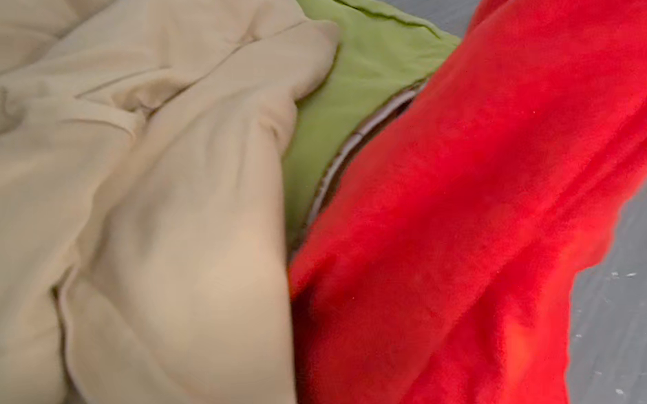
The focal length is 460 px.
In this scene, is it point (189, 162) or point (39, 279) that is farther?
point (189, 162)

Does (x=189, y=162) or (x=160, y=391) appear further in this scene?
(x=189, y=162)

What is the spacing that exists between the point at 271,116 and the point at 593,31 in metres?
0.130

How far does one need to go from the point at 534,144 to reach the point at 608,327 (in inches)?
10.43

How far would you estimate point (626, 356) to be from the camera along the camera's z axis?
0.909 ft

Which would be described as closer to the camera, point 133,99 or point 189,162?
point 189,162

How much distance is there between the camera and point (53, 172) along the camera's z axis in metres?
0.179

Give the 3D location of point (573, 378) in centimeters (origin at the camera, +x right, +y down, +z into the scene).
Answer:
(15.8, 10.8, 26.5)

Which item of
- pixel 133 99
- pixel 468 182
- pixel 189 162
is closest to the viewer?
pixel 468 182

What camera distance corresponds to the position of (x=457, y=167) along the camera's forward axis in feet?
0.369

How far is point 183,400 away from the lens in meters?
0.155

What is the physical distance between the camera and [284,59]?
0.225 meters

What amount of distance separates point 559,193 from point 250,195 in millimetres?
108

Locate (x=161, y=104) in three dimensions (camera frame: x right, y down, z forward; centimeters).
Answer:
(-6.1, -3.8, 21.7)

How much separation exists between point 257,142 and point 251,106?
0.055 feet

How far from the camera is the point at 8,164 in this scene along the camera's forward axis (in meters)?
0.180

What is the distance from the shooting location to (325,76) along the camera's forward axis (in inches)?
8.64

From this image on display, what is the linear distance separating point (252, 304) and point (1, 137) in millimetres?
98

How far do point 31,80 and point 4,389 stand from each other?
0.108 meters

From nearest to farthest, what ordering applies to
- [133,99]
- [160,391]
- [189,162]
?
[160,391], [189,162], [133,99]

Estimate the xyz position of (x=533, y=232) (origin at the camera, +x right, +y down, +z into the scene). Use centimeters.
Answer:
(5.2, 0.7, 10.6)

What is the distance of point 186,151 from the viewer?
187 mm

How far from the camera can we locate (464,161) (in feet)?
0.363
